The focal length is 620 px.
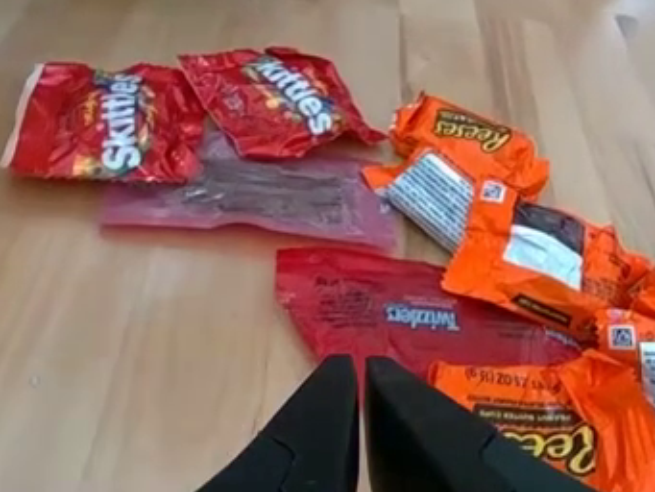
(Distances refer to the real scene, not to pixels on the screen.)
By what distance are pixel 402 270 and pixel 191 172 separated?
0.088 m

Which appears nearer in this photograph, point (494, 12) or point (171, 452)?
point (171, 452)

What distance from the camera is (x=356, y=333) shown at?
208 millimetres

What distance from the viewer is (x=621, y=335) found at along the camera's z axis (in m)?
0.215

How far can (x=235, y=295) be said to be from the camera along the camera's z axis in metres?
0.217

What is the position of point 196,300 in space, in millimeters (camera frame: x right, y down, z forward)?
(-45, 19, 212)

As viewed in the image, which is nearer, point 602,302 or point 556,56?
point 602,302

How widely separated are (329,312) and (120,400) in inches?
2.89

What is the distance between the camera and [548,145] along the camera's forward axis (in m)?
0.308

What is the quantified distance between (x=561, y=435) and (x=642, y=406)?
0.024 m

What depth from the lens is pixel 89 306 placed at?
7.98 inches

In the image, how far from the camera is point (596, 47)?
38.0 centimetres

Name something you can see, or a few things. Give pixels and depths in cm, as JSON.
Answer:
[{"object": "pale pink-mauve packet", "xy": [250, 200], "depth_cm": 24.0}]

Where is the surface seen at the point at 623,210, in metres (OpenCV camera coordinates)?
(0.134, -0.016, 0.286)

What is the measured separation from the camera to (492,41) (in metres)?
0.365

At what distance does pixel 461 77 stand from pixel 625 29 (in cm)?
14.2

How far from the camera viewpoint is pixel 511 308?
216 millimetres

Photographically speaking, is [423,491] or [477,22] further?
[477,22]
